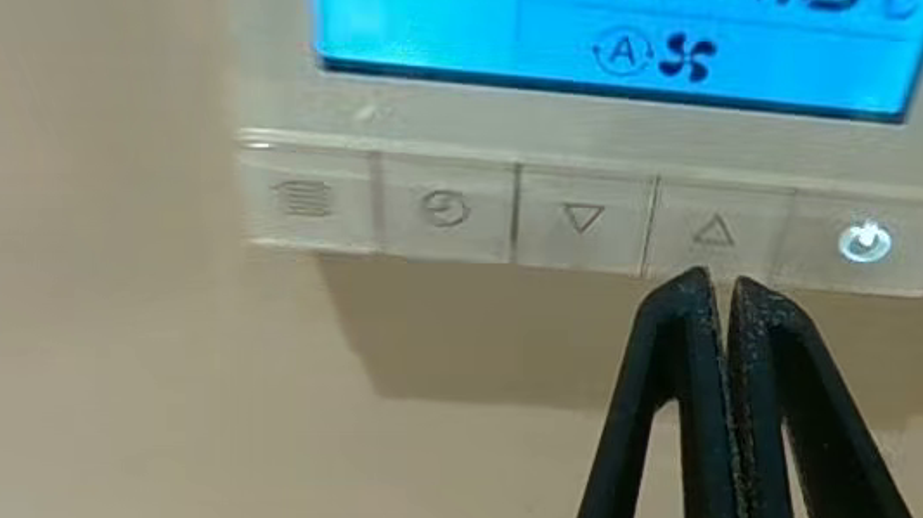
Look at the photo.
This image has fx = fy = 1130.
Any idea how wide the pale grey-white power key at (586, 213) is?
Approx. 1.6 centimeters.
